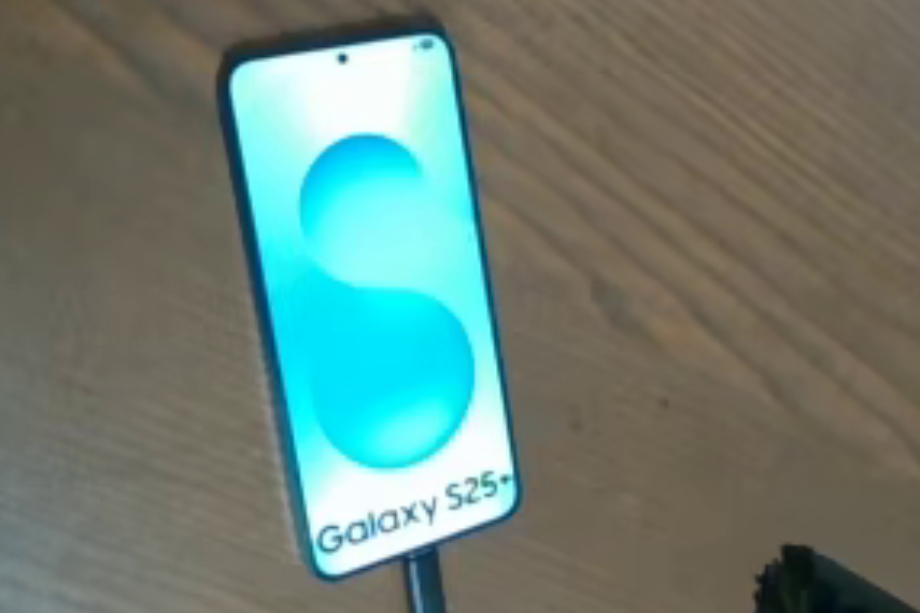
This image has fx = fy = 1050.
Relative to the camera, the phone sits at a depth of 30.5 cm.
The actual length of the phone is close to 15.8 cm.
